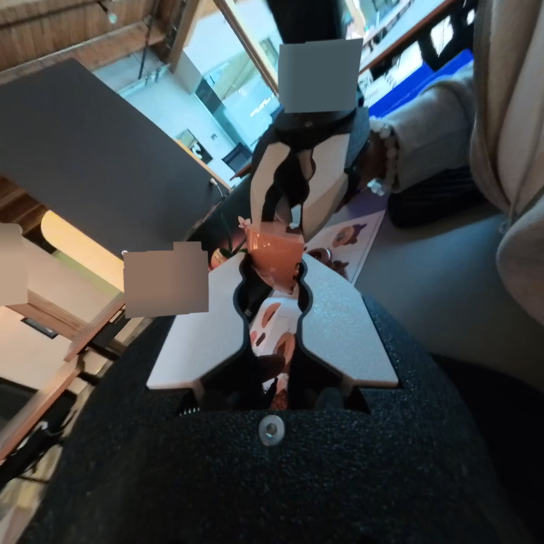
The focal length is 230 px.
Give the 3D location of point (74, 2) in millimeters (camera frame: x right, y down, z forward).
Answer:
(-2481, -3380, 2862)

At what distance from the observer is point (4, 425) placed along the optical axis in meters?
1.873

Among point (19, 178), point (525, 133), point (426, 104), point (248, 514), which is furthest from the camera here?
point (19, 178)

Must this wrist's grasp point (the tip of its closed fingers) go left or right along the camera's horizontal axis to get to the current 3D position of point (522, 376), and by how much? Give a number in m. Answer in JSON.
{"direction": "right", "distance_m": 0.175}

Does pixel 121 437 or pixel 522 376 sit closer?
pixel 121 437

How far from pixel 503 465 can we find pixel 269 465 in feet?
0.571

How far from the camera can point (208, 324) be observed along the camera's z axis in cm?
8.2

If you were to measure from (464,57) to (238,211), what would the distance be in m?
0.427

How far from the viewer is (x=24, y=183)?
1.299ft

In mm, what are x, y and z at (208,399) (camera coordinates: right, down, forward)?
(-16, 33, 59)

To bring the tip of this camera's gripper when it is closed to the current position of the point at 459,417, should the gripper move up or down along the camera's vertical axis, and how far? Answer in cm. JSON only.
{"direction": "down", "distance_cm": 4.4}

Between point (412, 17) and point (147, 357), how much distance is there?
8.969 ft

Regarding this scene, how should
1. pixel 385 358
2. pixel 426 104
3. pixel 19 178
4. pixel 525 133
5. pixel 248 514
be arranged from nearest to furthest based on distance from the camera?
pixel 248 514, pixel 385 358, pixel 525 133, pixel 426 104, pixel 19 178

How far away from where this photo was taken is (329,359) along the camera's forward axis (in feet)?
0.226

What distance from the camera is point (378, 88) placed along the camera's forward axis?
5.800ft

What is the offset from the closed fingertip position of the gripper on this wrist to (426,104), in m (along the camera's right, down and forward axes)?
(0.158, -0.164, 0.090)

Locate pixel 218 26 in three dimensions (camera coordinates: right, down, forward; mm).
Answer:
(-963, -4448, 4135)

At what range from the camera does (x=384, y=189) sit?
0.892ft

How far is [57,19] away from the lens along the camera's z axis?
289.1 cm

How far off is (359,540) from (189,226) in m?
0.525

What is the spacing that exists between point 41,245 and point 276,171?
6.074 metres

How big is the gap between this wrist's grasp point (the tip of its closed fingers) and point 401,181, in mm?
205

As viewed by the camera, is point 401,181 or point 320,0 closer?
point 320,0

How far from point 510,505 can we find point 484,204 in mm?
290

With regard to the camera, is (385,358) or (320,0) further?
(320,0)

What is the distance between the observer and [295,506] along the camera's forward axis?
0.040 m

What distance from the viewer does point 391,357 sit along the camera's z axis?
69mm
